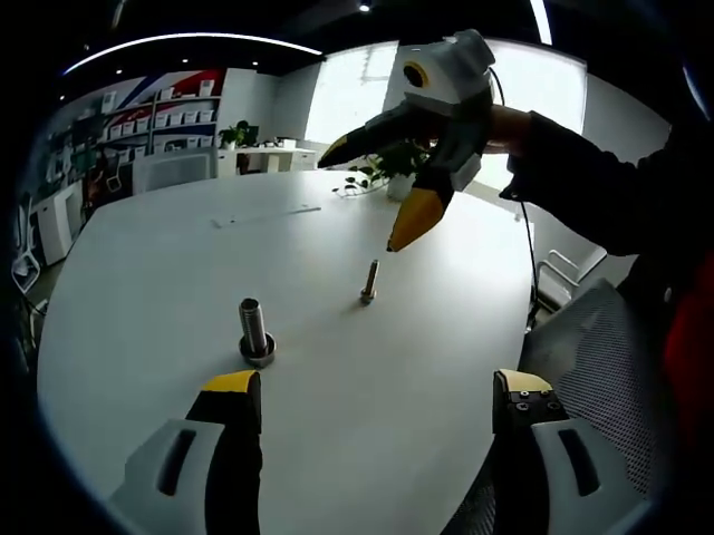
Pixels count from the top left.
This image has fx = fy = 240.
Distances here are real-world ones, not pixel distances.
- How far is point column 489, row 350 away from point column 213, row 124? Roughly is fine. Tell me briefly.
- Best guess: 4786 millimetres.
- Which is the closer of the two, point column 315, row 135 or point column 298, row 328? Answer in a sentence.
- The nearer one is point column 298, row 328.
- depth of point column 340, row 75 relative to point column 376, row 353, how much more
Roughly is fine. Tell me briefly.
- Looks like 2624 millimetres.
